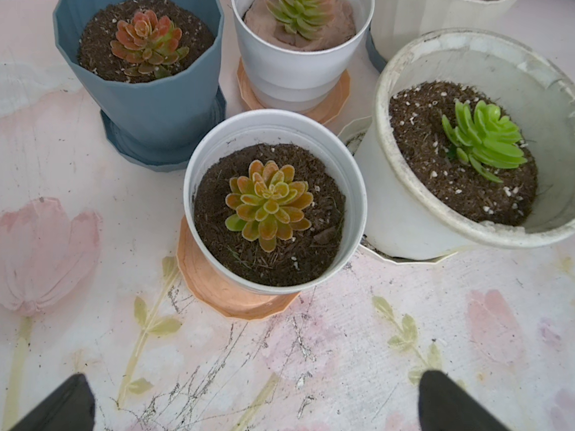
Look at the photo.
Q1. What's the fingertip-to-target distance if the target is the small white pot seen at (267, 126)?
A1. I'd put it at 8.2 inches.

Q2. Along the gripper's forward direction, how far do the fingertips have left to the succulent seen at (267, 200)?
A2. 5.9 inches in the pointing direction.

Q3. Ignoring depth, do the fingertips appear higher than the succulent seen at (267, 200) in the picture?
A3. No.

